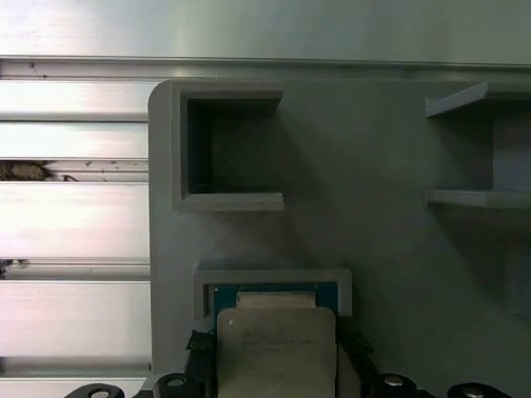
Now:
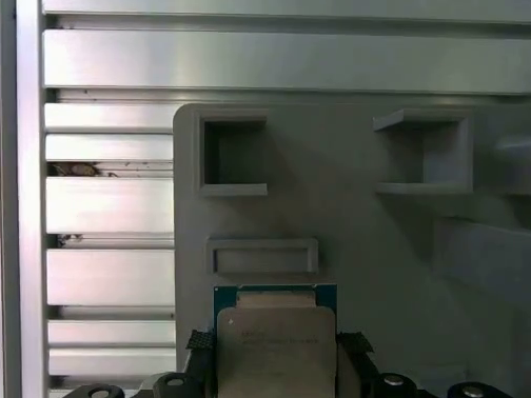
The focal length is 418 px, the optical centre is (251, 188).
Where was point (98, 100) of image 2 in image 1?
[47, 76]
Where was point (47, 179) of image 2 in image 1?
out of view
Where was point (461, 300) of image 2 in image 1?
out of view
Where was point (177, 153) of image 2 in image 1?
[153, 148]
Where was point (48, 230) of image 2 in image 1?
out of view
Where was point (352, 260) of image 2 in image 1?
[396, 296]
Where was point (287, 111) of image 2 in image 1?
[307, 90]
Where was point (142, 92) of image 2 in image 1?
[108, 64]
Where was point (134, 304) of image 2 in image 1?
[97, 355]
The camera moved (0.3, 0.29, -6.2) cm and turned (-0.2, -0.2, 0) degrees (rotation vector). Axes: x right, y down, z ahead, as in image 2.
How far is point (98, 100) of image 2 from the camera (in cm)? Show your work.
Match in image 1: (47, 76)
Lens distortion: small
Without the rotation = (47, 76) rotated by (0.2, 0.2, 0) degrees = (49, 75)
Disparity in x = 49 − 98 = -49 px
Pixels from centre = 49 − 251 = -202 px
Depth = (focal length × move right − pixels from centre × move ahead) / disparity = (418 × 0.3 − (-202) × (-6.2)) / (-49) = (125.4 − 1252.4) / (-49) = -1127 / (-49) = 23.0 cm
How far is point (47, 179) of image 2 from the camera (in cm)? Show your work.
Match in image 1: out of view, so can't triangulate
Depth by eye ≈ 22.6 cm
